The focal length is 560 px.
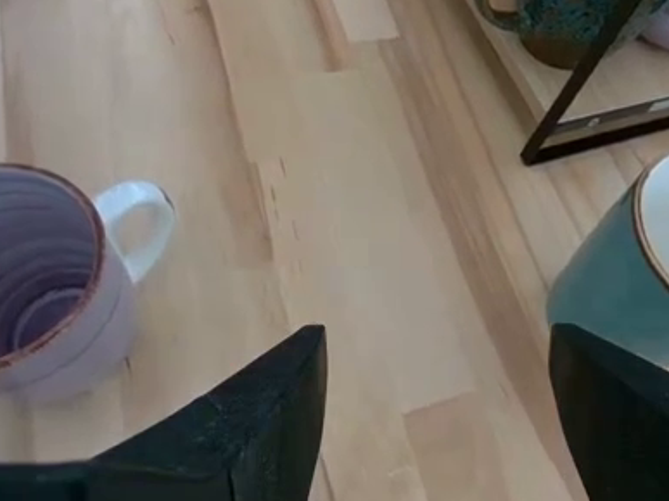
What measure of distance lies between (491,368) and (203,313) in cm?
16.9

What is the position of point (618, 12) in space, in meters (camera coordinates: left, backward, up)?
(-0.142, -0.267, 0.120)

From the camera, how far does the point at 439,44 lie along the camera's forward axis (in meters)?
0.431

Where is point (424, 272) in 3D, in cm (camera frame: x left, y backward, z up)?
(-5.7, -34.5, -1.3)

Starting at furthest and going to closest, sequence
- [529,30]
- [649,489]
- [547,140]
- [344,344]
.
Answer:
[547,140] > [529,30] > [344,344] > [649,489]

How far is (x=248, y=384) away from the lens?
79mm

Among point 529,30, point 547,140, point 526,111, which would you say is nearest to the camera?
point 529,30

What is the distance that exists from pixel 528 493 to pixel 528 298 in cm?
11.4

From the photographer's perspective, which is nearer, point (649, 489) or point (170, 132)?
point (649, 489)

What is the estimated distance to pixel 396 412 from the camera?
1.007ft

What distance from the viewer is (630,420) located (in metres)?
0.073

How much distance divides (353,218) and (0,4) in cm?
29.1

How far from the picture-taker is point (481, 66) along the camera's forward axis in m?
0.424

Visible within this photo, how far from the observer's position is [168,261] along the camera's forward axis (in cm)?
33.7

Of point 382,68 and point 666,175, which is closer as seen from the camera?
point 666,175

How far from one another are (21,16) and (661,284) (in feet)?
1.431

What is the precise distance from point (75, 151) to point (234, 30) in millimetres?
144

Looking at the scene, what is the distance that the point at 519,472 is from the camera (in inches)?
11.69

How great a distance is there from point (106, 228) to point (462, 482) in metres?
0.216

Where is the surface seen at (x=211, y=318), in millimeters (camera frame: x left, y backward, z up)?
(68, -323, -38)

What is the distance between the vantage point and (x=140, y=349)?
1.028 feet

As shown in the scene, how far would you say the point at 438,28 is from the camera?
1.436ft

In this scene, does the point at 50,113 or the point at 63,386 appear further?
the point at 50,113
